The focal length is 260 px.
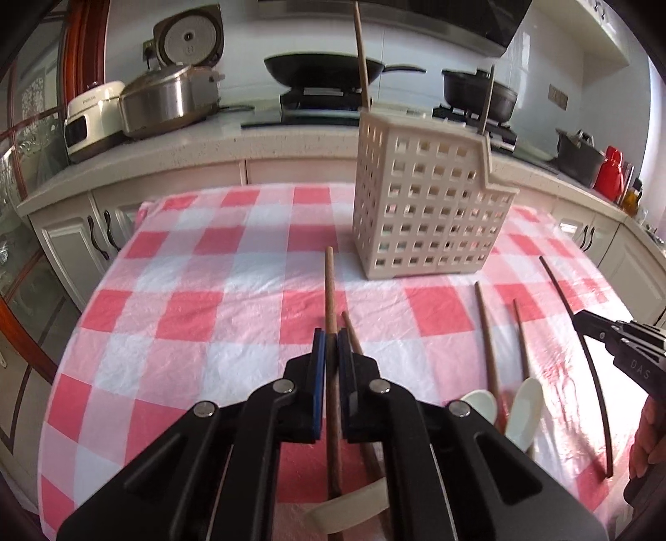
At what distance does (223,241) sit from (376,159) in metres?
0.202

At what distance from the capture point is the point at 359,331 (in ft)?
0.664

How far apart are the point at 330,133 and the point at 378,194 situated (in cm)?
22.8

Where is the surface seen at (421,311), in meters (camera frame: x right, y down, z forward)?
(0.081, 0.033, 0.221)

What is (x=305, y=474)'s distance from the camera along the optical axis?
118 mm

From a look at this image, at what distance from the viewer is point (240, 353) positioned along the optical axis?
0.590 feet

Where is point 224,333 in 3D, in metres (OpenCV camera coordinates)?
(-0.087, 0.048, 0.192)

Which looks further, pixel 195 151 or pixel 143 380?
pixel 195 151

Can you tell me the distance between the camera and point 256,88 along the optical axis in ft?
2.403

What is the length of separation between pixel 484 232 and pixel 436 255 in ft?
0.190

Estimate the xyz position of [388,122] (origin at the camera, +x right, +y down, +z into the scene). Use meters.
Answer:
(0.038, -0.102, 0.148)

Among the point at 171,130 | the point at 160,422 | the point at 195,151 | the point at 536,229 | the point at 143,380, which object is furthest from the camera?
the point at 171,130

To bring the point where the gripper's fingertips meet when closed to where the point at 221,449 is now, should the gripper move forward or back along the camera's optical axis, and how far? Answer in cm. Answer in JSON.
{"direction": "back", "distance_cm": 7.0}

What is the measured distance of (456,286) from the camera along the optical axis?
0.247 metres

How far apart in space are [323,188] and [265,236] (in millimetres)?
162

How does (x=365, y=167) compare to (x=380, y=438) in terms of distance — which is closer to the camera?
(x=380, y=438)

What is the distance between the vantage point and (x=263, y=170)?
400 mm

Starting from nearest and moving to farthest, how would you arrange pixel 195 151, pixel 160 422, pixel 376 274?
pixel 160 422, pixel 376 274, pixel 195 151

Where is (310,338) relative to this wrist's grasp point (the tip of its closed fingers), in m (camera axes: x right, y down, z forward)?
(-0.017, 0.015, 0.064)

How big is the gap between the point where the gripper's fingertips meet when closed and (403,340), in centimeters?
9.0

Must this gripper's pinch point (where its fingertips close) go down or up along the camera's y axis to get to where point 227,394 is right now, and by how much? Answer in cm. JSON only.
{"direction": "down", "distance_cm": 4.8}

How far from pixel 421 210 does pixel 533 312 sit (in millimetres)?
181

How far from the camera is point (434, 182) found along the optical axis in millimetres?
182

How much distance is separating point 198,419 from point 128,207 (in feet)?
1.797

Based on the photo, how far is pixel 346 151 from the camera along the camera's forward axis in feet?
1.218

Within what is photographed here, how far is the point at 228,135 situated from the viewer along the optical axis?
357 mm

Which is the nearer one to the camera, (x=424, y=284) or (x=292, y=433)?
(x=292, y=433)
